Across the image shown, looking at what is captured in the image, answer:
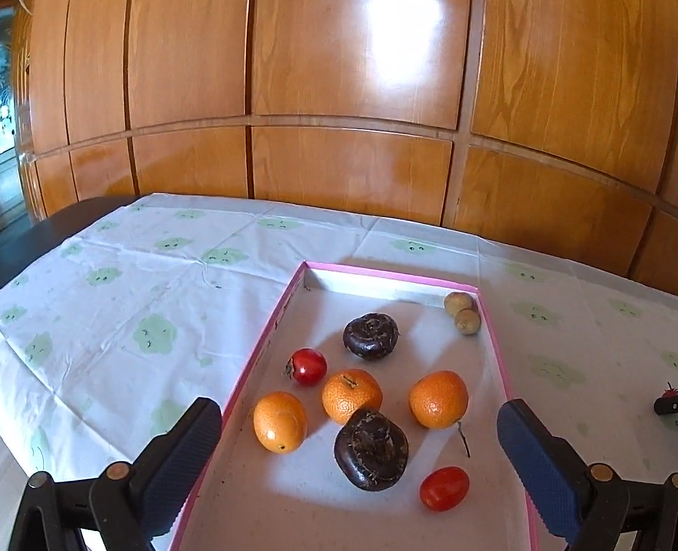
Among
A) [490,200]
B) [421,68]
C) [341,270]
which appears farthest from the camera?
[490,200]

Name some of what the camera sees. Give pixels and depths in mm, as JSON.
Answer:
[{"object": "orange", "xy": [280, 420], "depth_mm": 176}, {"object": "small red tomato", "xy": [307, 364], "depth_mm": 229}, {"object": "pink-rimmed tray", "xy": [491, 335], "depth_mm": 258}]

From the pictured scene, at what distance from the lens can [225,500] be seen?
0.154 meters

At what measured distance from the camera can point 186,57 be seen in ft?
1.711

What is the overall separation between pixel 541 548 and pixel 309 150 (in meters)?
0.609

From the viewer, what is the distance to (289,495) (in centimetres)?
16.2

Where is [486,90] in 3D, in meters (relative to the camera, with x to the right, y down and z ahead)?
(0.217, -0.287, 0.411)

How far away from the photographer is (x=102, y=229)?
52.1 centimetres

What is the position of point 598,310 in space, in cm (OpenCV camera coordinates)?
(35.2, 4.1, 34.8)

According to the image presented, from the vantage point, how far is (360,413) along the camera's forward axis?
17.8cm

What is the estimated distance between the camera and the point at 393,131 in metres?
0.498

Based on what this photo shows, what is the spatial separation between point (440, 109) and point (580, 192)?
0.269 m

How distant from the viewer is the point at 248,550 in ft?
0.425

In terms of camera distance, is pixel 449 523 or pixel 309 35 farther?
pixel 309 35

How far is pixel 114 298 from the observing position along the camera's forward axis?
1.098 feet

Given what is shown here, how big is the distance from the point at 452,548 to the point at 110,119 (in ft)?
3.365

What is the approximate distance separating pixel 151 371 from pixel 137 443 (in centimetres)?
7.3

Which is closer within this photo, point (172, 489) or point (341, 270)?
point (172, 489)
